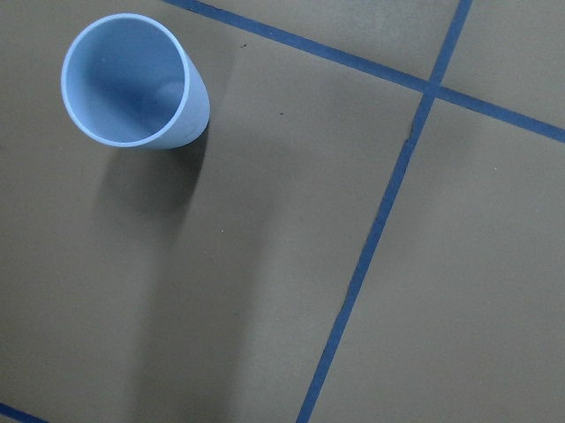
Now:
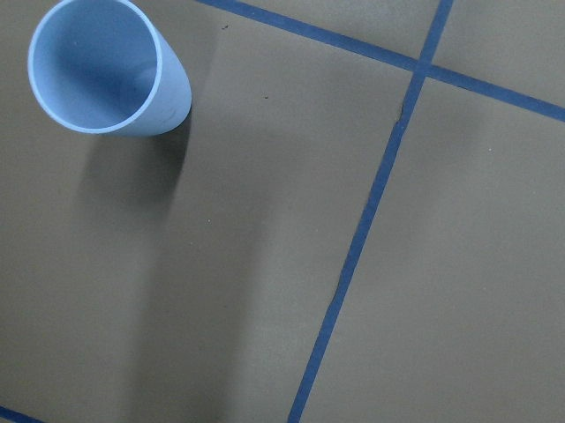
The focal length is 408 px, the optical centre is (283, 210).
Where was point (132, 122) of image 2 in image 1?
[158, 137]
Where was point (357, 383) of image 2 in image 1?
[363, 393]
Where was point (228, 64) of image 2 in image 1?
[245, 81]
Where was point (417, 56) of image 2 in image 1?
[427, 78]
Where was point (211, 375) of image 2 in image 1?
[220, 382]
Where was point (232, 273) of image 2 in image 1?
[244, 282]
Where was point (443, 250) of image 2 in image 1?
[449, 265]
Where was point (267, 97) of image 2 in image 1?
[282, 113]
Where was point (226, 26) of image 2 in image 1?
[245, 45]
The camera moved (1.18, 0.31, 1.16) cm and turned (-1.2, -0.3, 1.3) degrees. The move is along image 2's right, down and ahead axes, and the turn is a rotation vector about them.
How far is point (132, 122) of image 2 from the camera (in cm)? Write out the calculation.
Same point in image 1: (158, 137)
Lens distortion: small
With the camera's turn undone = (158, 137) rotated by (1.2, 0.3, -1.3) degrees = (158, 131)
Shift in x = 158 - 132 = 26 px
Pixels from centre = 158 - 283 = -125 px
Depth = (focal length * move right - pixels from centre * move ahead) / shift = (408 * 1.18 - (-125) * 1.16) / 26 = (481.44 - (-145)) / 26 = 626.44 / 26 = 24.1 cm
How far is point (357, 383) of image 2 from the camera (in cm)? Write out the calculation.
Same point in image 1: (363, 393)
Lens distortion: small
With the camera's turn undone = (363, 393) rotated by (1.2, 0.3, -1.3) degrees = (368, 381)
Shift in x = 368 - 357 = 11 px
Pixels from centre = 368 - 283 = 85 px
Depth = (focal length * move right - pixels from centre * move ahead) / shift = (408 * 1.18 - 85 * 1.16) / 11 = (481.44 - 98.6) / 11 = 382.84 / 11 = 34.8 cm
